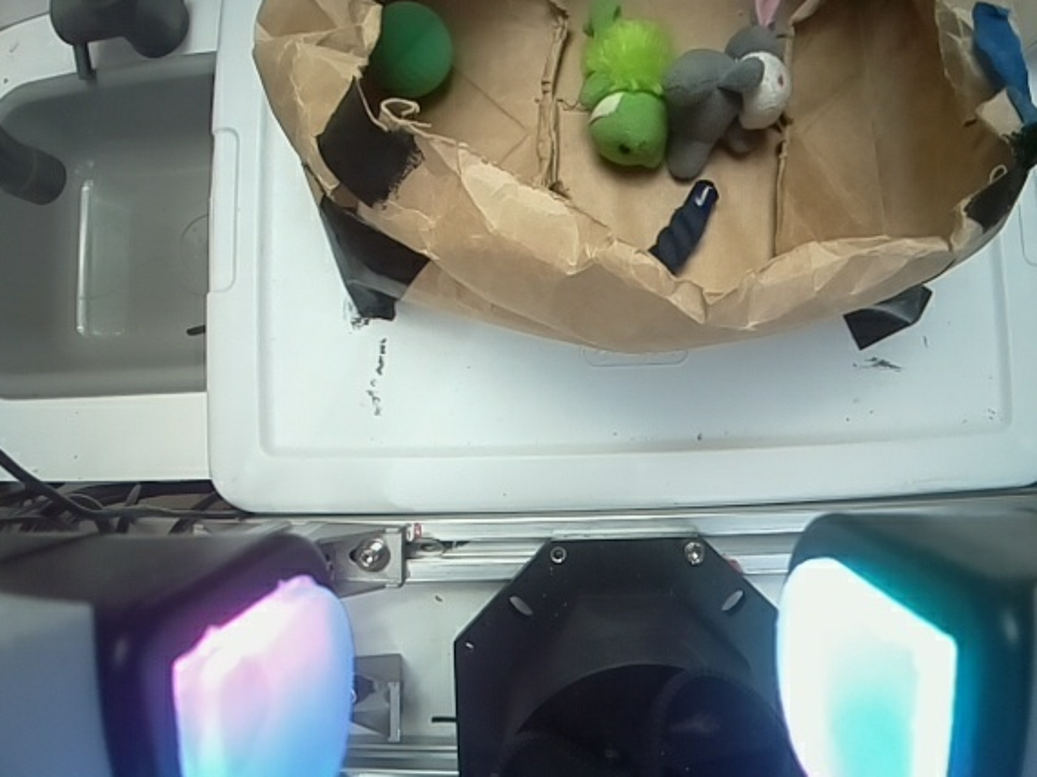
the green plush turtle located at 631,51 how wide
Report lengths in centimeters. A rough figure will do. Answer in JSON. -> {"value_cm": 3}
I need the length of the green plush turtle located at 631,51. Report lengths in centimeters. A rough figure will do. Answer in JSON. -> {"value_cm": 6}
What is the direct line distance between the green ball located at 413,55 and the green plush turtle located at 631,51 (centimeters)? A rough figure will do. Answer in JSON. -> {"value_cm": 10}
